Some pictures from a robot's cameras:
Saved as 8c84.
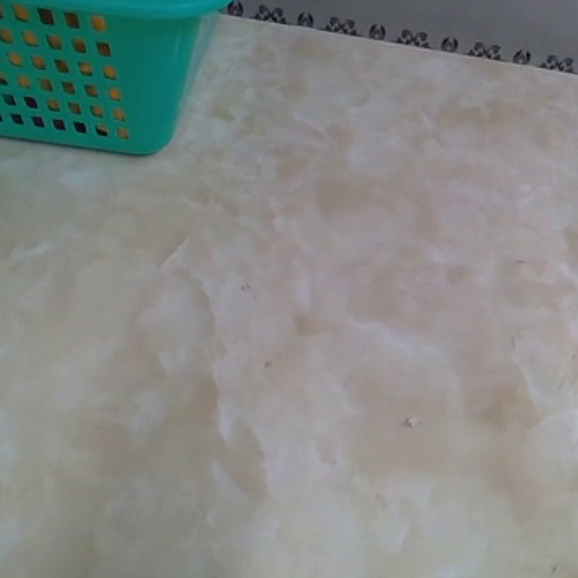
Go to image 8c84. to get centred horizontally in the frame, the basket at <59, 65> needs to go right.
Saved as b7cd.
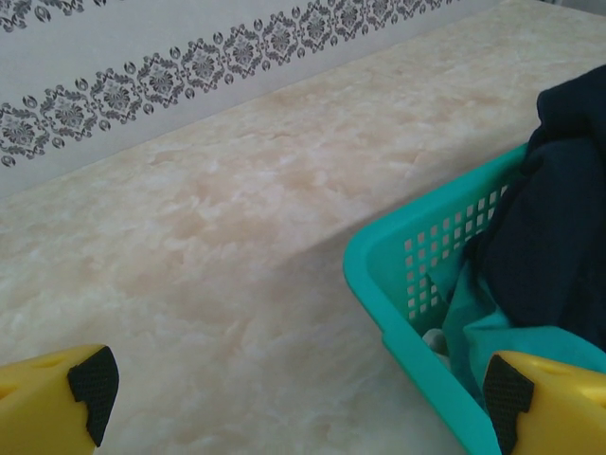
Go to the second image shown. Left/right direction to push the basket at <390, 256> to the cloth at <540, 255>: right.
